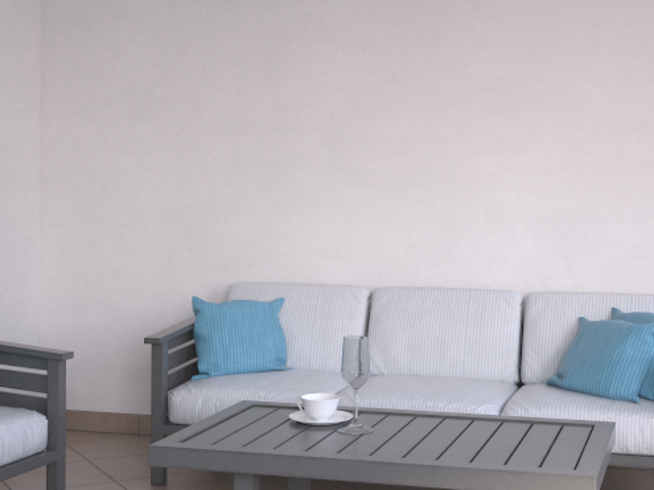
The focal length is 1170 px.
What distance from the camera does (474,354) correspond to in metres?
4.89

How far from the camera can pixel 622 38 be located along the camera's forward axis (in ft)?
16.1

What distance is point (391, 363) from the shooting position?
499 cm

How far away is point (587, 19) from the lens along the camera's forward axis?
195 inches

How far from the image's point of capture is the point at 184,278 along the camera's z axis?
5.61 metres

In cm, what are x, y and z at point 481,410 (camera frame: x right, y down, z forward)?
(58, 62, 440)

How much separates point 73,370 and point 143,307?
492 millimetres

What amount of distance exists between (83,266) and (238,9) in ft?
4.78

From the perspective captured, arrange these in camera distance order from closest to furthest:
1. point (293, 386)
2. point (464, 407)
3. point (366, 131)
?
point (464, 407) → point (293, 386) → point (366, 131)

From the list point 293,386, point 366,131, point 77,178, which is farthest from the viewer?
point 77,178

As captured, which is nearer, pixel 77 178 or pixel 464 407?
pixel 464 407

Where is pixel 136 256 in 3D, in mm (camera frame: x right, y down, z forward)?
(-909, 54, 5682)

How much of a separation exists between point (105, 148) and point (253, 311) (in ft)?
4.04

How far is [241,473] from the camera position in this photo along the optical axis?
3.43 metres

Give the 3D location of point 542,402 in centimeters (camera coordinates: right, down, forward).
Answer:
(81, 59, 438)

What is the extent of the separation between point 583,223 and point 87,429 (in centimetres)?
259

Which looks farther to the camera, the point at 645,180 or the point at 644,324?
the point at 645,180

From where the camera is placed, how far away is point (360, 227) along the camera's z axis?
17.5ft

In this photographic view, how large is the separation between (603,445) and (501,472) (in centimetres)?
43

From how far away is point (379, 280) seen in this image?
531 cm

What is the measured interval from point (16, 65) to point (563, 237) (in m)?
2.68

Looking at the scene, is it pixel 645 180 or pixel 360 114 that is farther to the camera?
pixel 360 114

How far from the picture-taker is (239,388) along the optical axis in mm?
4711
